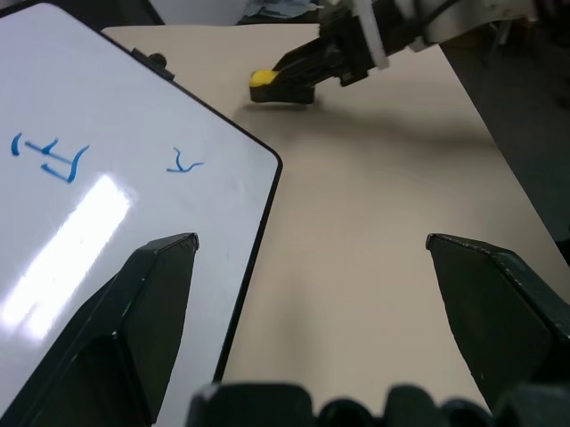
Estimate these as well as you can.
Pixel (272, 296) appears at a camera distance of 21.4 cm.
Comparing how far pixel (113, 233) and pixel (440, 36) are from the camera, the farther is pixel (440, 36).
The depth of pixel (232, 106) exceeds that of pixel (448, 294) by 31.4 cm.
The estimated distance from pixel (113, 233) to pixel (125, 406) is 13.2 cm.
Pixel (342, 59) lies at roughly 31.0 cm from the camera.
